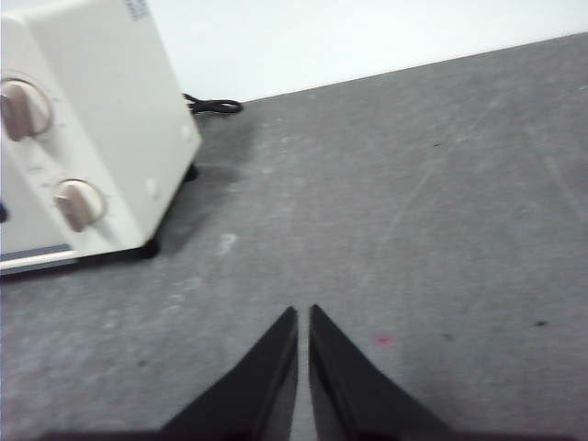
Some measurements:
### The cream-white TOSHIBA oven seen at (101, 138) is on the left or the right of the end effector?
Left

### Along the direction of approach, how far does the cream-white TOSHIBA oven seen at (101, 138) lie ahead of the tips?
Around 7.7 inches

